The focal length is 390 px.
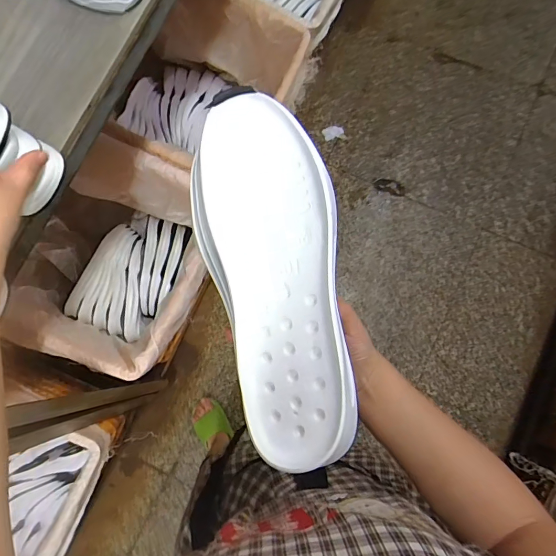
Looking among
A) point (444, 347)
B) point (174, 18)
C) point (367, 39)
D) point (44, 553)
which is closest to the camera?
point (44, 553)

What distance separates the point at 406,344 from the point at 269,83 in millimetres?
946

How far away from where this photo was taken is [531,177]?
1376mm

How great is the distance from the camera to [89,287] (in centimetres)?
109.4

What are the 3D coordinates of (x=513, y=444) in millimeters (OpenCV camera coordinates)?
(722, 510, 1194)

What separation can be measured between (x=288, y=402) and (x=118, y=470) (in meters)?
1.206

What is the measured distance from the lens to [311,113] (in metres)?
1.497

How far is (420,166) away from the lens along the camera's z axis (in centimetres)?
138.4

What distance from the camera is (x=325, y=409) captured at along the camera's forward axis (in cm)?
29.9

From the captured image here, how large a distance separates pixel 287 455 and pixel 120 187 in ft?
3.040

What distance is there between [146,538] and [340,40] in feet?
6.294

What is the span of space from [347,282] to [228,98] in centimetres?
113.1

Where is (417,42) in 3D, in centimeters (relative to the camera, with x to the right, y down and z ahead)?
(54.0, -90.9, 150.4)

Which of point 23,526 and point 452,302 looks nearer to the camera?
point 23,526

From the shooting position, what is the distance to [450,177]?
4.590 feet

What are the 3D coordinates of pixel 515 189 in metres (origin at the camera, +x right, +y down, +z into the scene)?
(0.817, -0.304, 1.340)

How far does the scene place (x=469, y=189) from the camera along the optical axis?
4.519 ft

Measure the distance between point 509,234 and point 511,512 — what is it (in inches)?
47.66

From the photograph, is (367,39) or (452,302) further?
(367,39)

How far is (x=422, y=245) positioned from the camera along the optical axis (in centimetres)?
135.0

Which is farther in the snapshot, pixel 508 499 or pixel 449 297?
pixel 449 297

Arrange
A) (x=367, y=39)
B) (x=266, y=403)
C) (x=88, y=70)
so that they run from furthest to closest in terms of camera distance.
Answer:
(x=367, y=39) > (x=88, y=70) > (x=266, y=403)

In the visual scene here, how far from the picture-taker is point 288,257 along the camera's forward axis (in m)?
0.327
